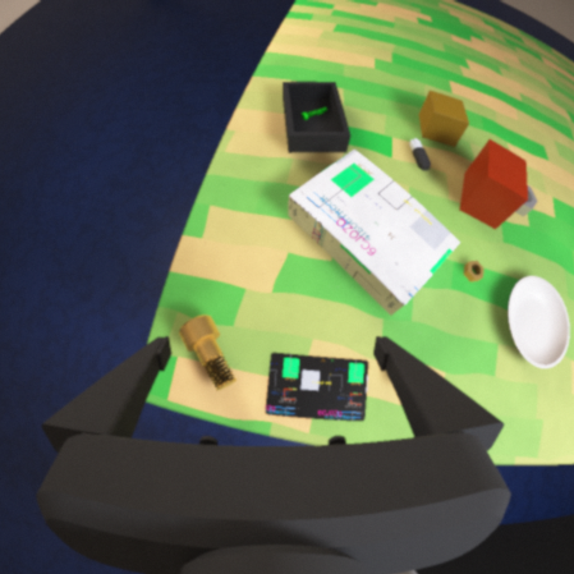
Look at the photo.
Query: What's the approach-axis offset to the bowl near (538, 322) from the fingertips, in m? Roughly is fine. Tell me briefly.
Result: To be level with the bowl near (538, 322), the gripper must still advance 0.11 m.
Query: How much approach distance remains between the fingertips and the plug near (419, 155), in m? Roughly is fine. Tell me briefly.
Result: Along the tool axis, the plug near (419, 155) sits beyond the tool tip by 0.24 m.
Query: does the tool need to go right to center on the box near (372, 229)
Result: yes
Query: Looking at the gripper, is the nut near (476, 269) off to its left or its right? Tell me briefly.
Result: In this image, the nut near (476, 269) sits on the gripper's right.
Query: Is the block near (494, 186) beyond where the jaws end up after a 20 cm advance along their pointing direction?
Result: no
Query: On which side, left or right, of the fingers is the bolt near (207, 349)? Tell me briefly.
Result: For alignment with the bolt near (207, 349), the direction of travel is left.
